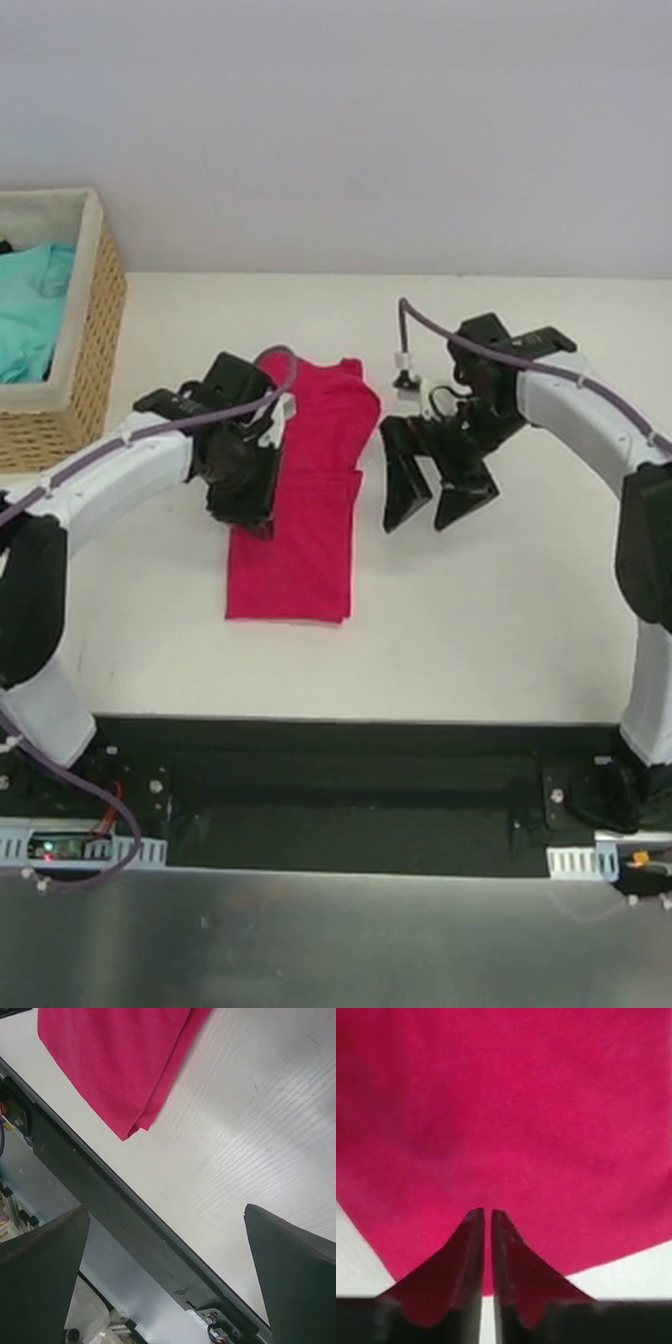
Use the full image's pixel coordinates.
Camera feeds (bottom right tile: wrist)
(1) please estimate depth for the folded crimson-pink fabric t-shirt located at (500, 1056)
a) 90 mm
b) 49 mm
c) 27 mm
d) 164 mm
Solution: d)
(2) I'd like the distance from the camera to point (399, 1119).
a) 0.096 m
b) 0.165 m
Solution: b)
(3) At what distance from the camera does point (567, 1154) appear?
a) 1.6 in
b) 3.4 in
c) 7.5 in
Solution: c)
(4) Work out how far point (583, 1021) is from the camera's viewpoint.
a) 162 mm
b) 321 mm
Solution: a)
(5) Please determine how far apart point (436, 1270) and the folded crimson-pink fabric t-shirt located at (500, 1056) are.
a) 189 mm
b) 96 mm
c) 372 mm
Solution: b)
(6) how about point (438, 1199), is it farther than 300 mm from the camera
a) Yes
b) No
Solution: b)
